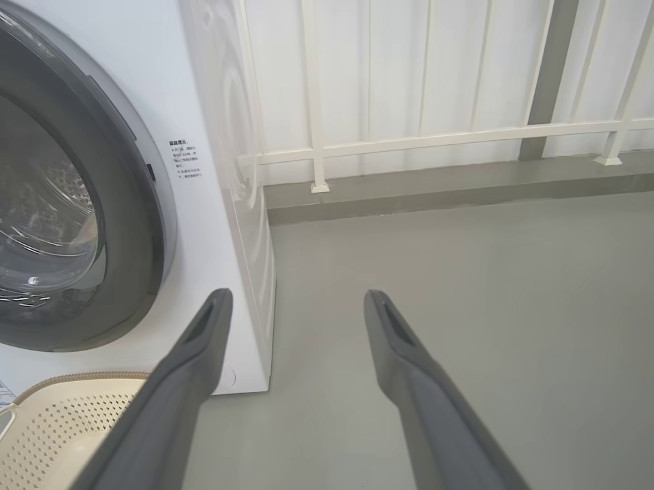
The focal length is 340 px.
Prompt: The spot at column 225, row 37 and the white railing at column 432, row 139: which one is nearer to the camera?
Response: the spot at column 225, row 37

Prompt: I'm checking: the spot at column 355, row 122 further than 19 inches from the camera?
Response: yep

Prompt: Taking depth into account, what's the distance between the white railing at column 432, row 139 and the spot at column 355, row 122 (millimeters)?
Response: 266 millimeters

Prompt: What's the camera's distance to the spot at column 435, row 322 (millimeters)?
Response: 746 millimeters

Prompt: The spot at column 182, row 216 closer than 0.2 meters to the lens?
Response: nope

